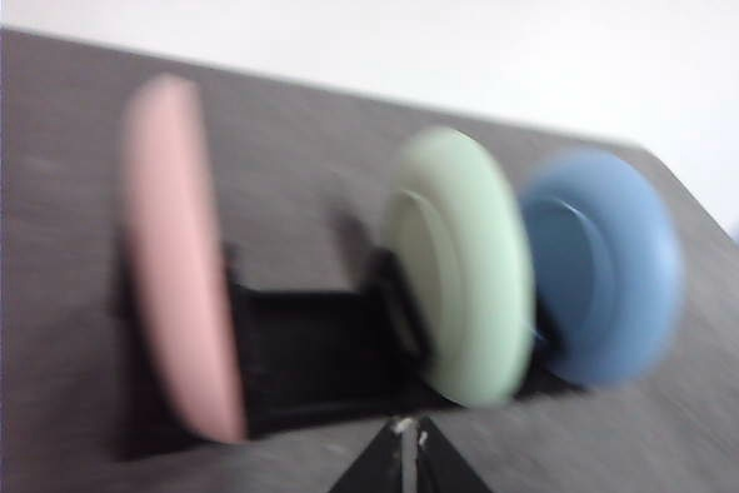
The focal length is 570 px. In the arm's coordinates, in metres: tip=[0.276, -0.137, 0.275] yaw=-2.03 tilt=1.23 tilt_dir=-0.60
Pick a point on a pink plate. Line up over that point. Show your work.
Pink plate: at (181, 257)
Spot straight below the gripper: below the image
Gap right in the image ≈ -0.072 m
Gap up in the image ≈ 0.111 m
Image right, in the arm's axes = (cos(yaw), sin(yaw)) = (cos(-2.03), sin(-2.03)) = (-0.443, -0.896)
Image up, in the arm's axes = (-sin(yaw), cos(yaw)) = (0.896, -0.443)
Move = gap right · image right + gap up · image up = -0.072 · (-0.443, -0.896) + 0.111 · (0.896, -0.443) = (0.131, 0.015) m
New position = tip + move = (0.276, -0.137) + (0.131, 0.015) = (0.407, -0.122) m
Length of the move = √(0.131² + 0.015²) = 0.132 m
Lined up already (within 0.02 m)? 0.132 ≥ 0.02, so no
